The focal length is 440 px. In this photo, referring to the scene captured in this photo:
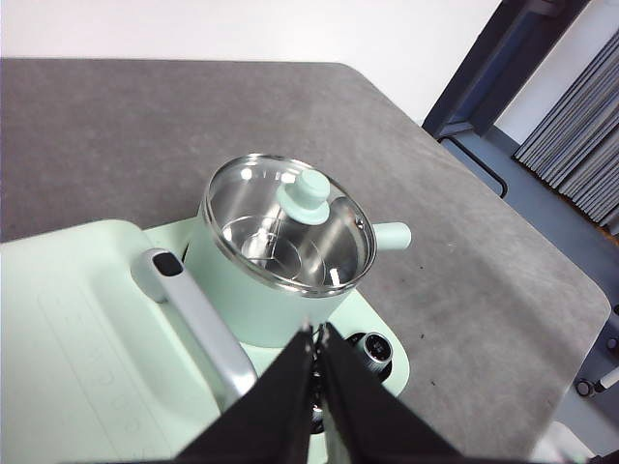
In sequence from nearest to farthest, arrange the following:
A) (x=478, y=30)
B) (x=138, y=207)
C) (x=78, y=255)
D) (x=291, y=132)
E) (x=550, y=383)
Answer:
(x=78, y=255), (x=138, y=207), (x=550, y=383), (x=291, y=132), (x=478, y=30)

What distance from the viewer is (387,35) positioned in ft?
3.73

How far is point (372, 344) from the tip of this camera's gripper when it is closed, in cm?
30.7

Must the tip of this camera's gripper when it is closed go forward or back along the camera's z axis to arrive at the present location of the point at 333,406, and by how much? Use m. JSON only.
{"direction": "back", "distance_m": 0.028}

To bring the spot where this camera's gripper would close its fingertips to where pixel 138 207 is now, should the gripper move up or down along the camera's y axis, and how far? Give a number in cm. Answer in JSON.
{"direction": "up", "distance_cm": 5.9}

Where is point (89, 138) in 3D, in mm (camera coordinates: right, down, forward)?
(-284, -117, 551)

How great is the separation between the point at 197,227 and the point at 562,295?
0.67m

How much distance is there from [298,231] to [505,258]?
1.672ft

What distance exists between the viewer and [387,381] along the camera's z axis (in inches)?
16.33

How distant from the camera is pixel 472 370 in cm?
55.2

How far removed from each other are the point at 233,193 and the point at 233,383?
0.18 meters

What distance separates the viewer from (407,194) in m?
0.79

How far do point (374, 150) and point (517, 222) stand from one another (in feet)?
1.07

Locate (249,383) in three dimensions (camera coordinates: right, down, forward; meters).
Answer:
(-0.044, 0.098, 0.286)

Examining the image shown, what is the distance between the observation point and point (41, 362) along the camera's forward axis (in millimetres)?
275

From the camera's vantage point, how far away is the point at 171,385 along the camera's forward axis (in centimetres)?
29.8

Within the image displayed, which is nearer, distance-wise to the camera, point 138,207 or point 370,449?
point 370,449

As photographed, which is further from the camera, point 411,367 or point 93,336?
point 411,367

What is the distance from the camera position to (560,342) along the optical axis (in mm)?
669

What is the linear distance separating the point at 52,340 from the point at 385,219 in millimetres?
512

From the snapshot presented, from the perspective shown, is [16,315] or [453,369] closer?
[16,315]

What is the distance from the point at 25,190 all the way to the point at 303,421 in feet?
1.58

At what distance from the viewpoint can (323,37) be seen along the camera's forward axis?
3.217 feet

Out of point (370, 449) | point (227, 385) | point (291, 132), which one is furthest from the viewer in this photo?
point (291, 132)

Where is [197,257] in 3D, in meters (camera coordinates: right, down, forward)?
(-0.100, 0.021, 0.368)

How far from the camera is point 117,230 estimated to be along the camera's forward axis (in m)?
0.37

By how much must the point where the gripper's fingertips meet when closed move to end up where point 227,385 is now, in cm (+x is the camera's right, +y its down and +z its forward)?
(-5.8, 6.9, 16.1)
